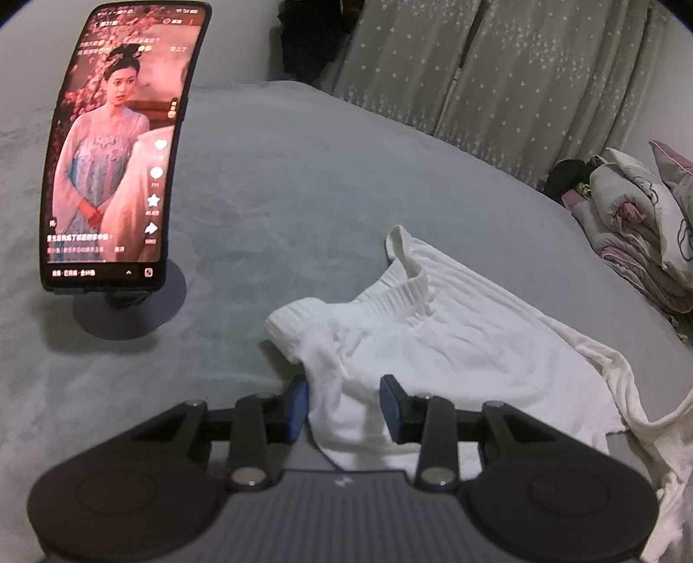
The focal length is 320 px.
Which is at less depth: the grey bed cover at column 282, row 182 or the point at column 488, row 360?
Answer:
Closer: the point at column 488, row 360
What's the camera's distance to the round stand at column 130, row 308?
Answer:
Maybe 16.9 centimetres.
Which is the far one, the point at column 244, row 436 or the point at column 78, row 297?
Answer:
Probably the point at column 78, row 297.
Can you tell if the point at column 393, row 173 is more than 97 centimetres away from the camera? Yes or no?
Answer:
No.
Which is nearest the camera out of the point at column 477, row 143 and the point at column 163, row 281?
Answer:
Should be the point at column 163, row 281.
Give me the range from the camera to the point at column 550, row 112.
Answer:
That's 160.1 centimetres.
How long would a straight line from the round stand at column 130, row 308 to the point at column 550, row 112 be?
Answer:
Estimated: 250.0 centimetres.
